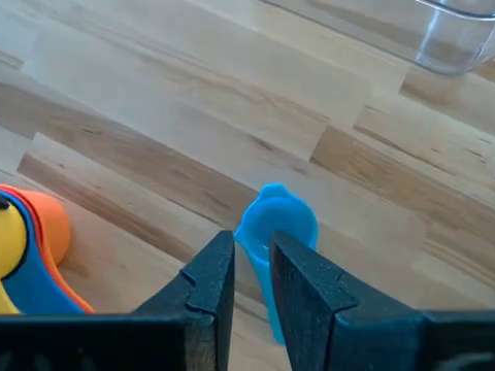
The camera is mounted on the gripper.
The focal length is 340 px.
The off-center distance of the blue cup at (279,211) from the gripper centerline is 4 cm right.
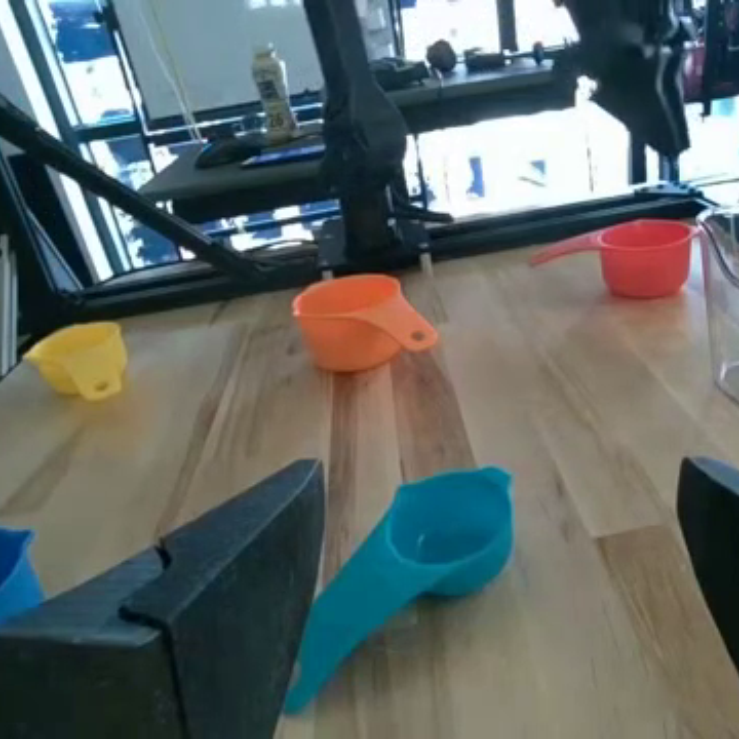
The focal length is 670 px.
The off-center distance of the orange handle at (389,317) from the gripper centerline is 5 cm left.
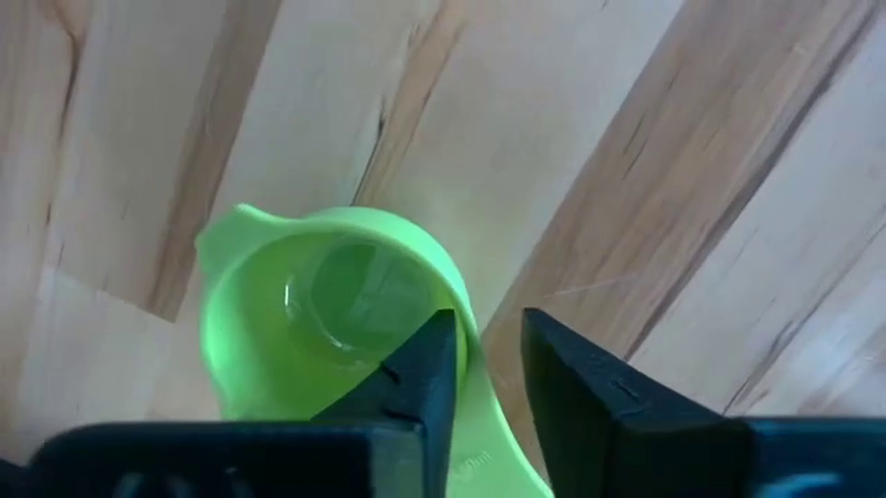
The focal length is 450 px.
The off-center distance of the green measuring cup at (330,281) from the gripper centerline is 5 cm left.
